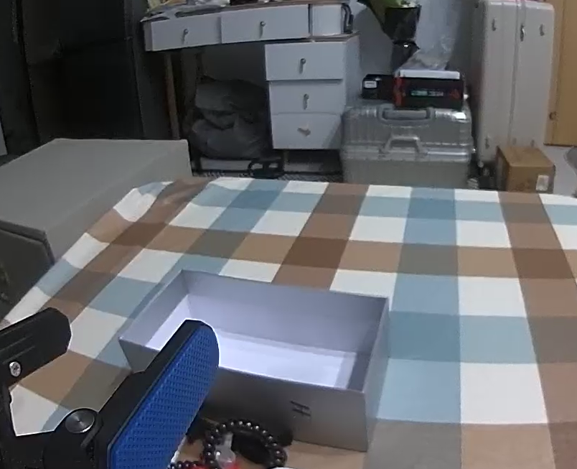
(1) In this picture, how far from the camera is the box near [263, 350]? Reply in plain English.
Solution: Around 14.6 in.
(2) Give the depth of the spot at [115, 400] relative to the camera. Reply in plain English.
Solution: The depth is 3.3 in.
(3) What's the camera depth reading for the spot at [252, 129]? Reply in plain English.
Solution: The camera is 80.8 in from the spot at [252, 129].
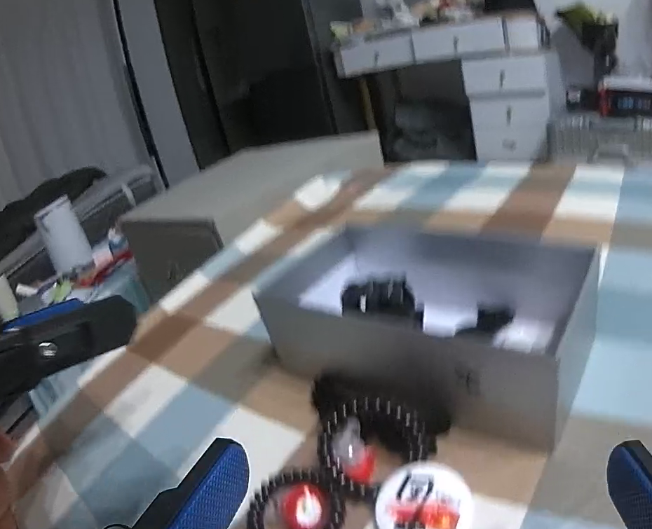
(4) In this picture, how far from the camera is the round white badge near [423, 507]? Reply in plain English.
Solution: Around 6.2 in.
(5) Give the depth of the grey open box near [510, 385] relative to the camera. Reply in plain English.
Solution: The depth is 6.4 in.
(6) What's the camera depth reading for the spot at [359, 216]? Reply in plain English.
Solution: The camera is 20.3 in from the spot at [359, 216].
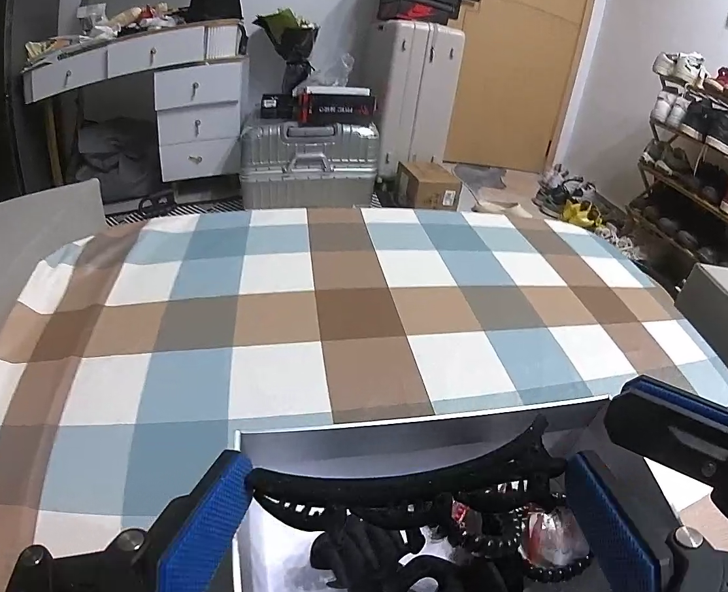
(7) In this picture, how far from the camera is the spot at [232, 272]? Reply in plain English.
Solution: Around 13.7 in.
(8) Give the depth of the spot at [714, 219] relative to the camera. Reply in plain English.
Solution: The depth is 42.8 in.
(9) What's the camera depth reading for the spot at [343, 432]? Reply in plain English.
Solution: The camera is 6.1 in from the spot at [343, 432].
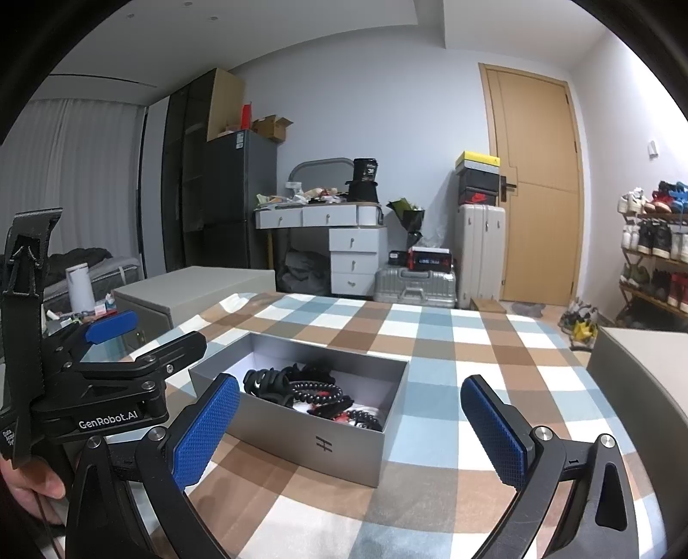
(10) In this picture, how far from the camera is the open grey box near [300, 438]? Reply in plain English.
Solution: Around 6.7 in.
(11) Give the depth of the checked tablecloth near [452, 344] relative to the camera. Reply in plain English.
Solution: The depth is 15.5 in.
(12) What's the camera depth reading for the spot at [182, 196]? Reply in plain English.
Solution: The camera is 82.3 in from the spot at [182, 196].
